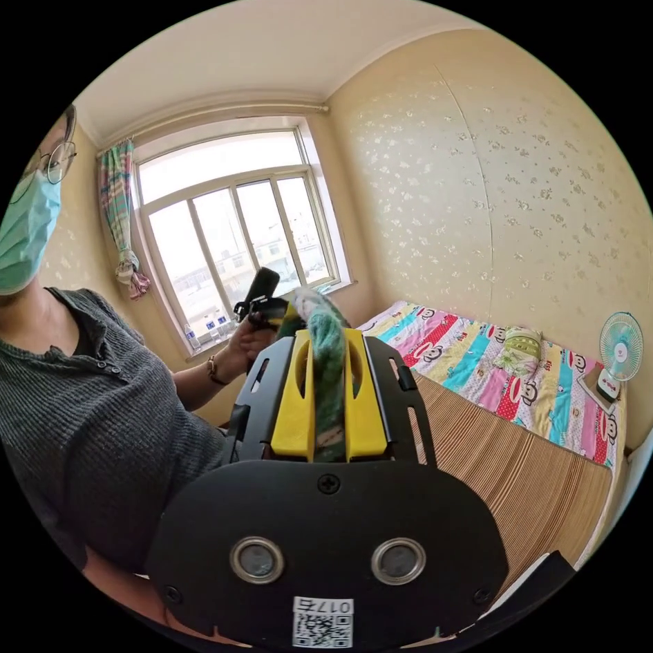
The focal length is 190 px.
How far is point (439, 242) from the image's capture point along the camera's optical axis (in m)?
1.341

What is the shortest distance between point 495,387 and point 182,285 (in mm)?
2415

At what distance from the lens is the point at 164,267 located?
1.267 m

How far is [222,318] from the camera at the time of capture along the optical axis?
5.636 feet

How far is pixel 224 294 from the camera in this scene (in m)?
1.659

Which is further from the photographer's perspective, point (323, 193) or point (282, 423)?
point (323, 193)

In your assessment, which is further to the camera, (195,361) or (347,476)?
(195,361)

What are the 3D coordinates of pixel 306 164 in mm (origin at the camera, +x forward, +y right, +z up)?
(1666, -216, 1739)

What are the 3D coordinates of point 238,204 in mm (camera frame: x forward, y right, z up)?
(1494, -817, 1133)

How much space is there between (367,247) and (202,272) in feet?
5.692

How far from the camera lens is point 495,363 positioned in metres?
0.911

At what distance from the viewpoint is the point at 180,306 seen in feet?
4.716

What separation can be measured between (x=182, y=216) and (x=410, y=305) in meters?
2.315

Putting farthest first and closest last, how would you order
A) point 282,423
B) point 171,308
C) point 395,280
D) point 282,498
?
point 395,280 → point 171,308 → point 282,423 → point 282,498

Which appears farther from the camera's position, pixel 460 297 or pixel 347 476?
pixel 460 297

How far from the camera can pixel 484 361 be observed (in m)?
0.964

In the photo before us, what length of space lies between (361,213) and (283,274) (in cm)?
107.4

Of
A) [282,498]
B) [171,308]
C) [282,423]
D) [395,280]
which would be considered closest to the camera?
[282,498]

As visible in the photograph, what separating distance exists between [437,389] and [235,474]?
3.633 feet

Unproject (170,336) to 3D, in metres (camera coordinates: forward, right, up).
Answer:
(1.321, -1.316, -0.068)

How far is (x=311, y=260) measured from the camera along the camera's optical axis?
2.112 meters

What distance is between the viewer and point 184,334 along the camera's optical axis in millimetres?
1480

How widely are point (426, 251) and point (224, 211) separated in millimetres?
1850
